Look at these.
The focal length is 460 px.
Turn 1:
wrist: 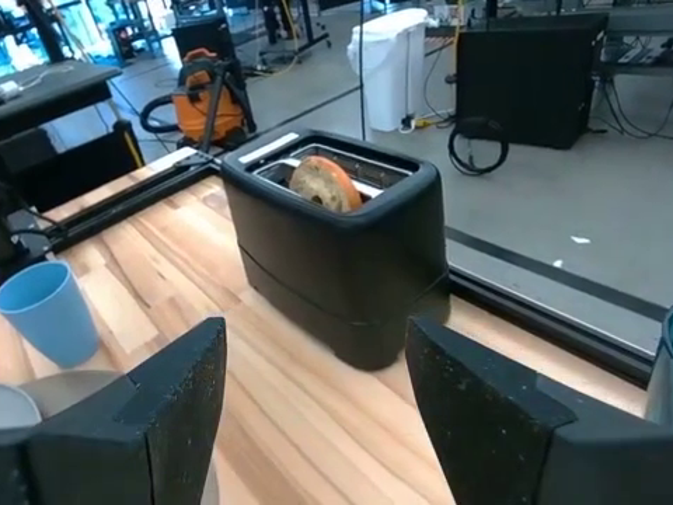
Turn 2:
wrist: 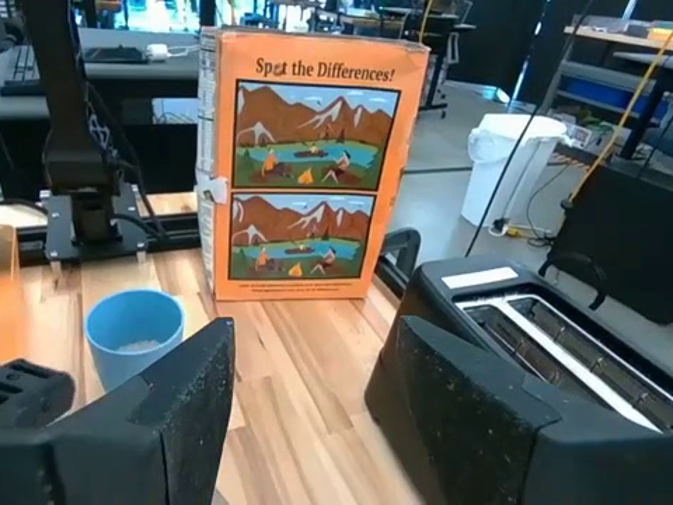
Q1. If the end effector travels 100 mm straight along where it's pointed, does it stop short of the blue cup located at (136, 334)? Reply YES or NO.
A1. YES

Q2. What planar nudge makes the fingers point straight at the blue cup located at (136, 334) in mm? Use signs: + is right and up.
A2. [-141, -159]

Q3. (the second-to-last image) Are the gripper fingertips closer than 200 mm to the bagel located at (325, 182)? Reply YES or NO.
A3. NO

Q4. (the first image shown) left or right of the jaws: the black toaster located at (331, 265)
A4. right

